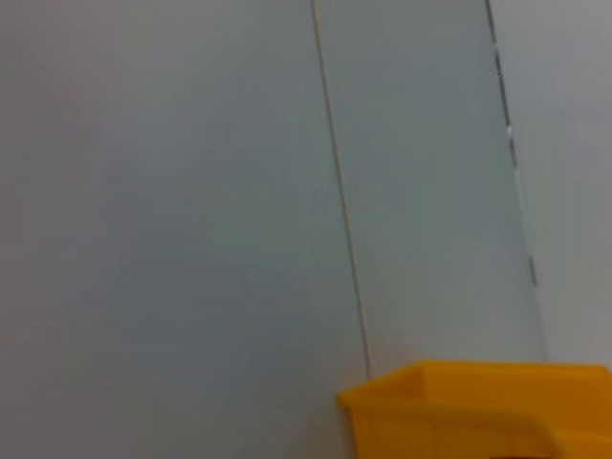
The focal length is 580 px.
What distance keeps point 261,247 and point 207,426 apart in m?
0.145

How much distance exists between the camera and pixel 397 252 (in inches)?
24.27

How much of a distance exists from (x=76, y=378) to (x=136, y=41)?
238mm

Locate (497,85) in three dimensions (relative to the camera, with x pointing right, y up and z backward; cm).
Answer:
(28.8, 21.3, -85.4)

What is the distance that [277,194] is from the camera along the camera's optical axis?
504 millimetres

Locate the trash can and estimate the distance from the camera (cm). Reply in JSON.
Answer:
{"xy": [478, 412], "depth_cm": 41.9}

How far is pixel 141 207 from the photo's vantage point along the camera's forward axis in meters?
0.407

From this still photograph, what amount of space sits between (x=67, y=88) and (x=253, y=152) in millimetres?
159

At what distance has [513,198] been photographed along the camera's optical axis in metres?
0.840

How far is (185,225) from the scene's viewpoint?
432 millimetres

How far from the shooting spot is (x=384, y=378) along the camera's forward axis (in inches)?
21.98

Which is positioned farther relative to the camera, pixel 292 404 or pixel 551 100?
pixel 551 100

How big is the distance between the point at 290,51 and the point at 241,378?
11.77 inches

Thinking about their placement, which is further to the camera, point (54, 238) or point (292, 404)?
point (292, 404)

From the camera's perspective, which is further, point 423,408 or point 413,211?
point 413,211

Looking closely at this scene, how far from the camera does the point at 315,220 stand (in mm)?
533

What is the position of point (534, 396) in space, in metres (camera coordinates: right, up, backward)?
(0.205, -0.144, -0.514)

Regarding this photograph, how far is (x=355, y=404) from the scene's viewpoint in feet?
1.662
